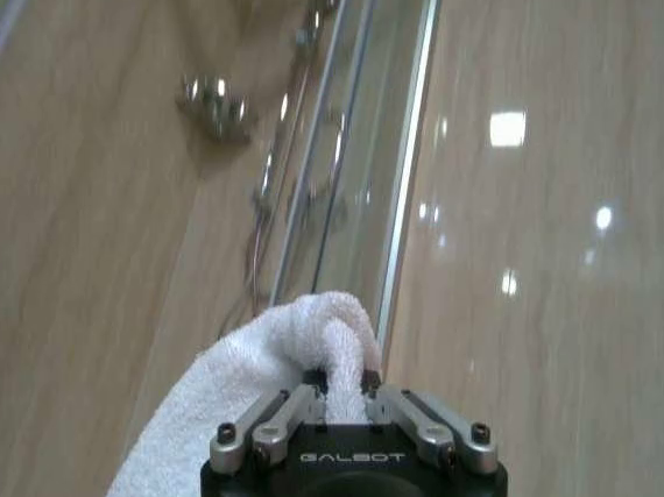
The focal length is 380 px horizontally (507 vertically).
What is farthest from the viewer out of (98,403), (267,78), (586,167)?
(267,78)

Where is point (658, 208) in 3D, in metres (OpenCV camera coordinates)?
(0.718, -0.065, 0.848)

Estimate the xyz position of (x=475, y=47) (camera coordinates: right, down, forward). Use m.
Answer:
(0.436, -0.459, 1.164)

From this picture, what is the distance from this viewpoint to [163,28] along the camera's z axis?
51.00 inches

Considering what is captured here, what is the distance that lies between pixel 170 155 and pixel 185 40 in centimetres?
32.4

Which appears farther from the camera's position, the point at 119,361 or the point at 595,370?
the point at 119,361

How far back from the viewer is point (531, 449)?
0.800m

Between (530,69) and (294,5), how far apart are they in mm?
941

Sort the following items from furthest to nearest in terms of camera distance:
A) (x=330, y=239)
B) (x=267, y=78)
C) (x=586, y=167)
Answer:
(x=267, y=78), (x=586, y=167), (x=330, y=239)

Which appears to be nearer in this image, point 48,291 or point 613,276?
point 613,276

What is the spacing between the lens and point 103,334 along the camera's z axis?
116.5cm

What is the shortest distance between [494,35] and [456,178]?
14.55 inches

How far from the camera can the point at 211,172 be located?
1.451 m

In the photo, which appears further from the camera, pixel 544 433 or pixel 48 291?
pixel 48 291

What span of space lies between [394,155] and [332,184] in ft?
1.245

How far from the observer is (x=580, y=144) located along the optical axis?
95.6cm

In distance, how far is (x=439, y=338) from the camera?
945mm

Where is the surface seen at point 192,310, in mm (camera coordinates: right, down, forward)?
(-465, 154, 1250)

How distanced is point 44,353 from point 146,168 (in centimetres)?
52.3

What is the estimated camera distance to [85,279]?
44.02 inches

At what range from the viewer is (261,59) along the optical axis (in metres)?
1.537

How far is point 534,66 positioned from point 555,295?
498 mm

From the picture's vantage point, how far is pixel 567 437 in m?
0.784
